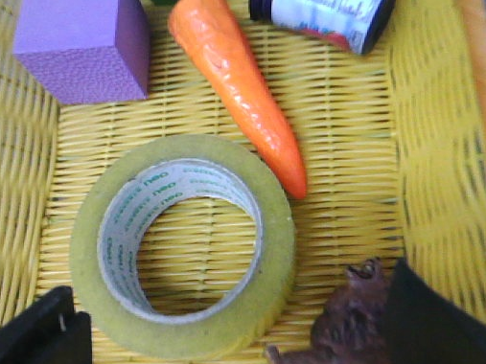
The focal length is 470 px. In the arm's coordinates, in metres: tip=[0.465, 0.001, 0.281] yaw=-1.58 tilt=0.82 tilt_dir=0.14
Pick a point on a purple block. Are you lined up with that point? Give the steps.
Purple block: at (83, 34)
Where the gripper would land, going straight down: (273, 360)
Gap right in the picture ≈ -0.090 m
Gap up in the picture ≈ 0.167 m
Picture right, in the arm's axes = (cos(yaw), sin(yaw)) = (cos(-1.58), sin(-1.58)) = (-0.009, -1.000)
Picture up, in the arm's axes = (-sin(yaw), cos(yaw)) = (1.000, -0.009)
Move = gap right × picture right + gap up × picture up = -0.090 × (-0.009, -1.000) + 0.167 × (1.000, -0.009) = (0.168, 0.088) m
Target = tip + move = (0.465, 0.001) + (0.168, 0.088) = (0.633, 0.089) m
Distance to move = √(0.168² + 0.088²) = 0.190 m
Lined up (within 0.02 m)? 0.190 ≥ 0.02, so no
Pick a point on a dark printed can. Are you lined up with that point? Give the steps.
Dark printed can: at (340, 6)
Where the gripper would land, going straight down: (273, 360)
Gap right in the picture ≈ 0.050 m
Gap up in the picture ≈ 0.187 m
Picture right, in the arm's axes = (cos(yaw), sin(yaw)) = (cos(-1.58), sin(-1.58)) = (-0.009, -1.000)
Picture up, in the arm's axes = (-sin(yaw), cos(yaw)) = (1.000, -0.009)
Move = gap right × picture right + gap up × picture up = 0.050 × (-0.009, -1.000) + 0.187 × (1.000, -0.009) = (0.187, -0.052) m
Target = tip + move = (0.465, 0.001) + (0.187, -0.052) = (0.652, -0.051) m
Distance to move = √(0.187² + (-0.052)²) = 0.194 m
Lined up (within 0.02 m)? 0.194 ≥ 0.02, so no
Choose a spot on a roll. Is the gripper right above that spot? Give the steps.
Roll: at (171, 170)
Where the gripper would land, going straight down: (273, 360)
Gap right in the picture ≈ -0.047 m
Gap up in the picture ≈ 0.096 m
Picture right, in the arm's axes = (cos(yaw), sin(yaw)) = (cos(-1.58), sin(-1.58)) = (-0.009, -1.000)
Picture up, in the arm's axes = (-sin(yaw), cos(yaw)) = (1.000, -0.009)
Move = gap right × picture right + gap up × picture up = -0.047 × (-0.009, -1.000) + 0.096 × (1.000, -0.009) = (0.096, 0.046) m
Target = tip + move = (0.465, 0.001) + (0.096, 0.046) = (0.561, 0.047) m
Distance to move = √(0.096² + 0.046²) = 0.106 m
Lined up (within 0.02 m)? 0.106 ≥ 0.02, so no
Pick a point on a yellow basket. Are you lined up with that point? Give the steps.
Yellow basket: at (405, 126)
Where the gripper would land, going straight down: (273, 360)
Gap right in the picture ≈ 0.082 m
Gap up in the picture ≈ 0.127 m
Picture right, in the arm's axes = (cos(yaw), sin(yaw)) = (cos(-1.58), sin(-1.58)) = (-0.009, -1.000)
Picture up, in the arm's axes = (-sin(yaw), cos(yaw)) = (1.000, -0.009)
Move = gap right × picture right + gap up × picture up = 0.082 × (-0.009, -1.000) + 0.127 × (1.000, -0.009) = (0.126, -0.083) m
Target = tip + move = (0.465, 0.001) + (0.126, -0.083) = (0.591, -0.082) m
Distance to move = √(0.126² + (-0.083)²) = 0.151 m
Lined up (within 0.02 m)? 0.151 ≥ 0.02, so no
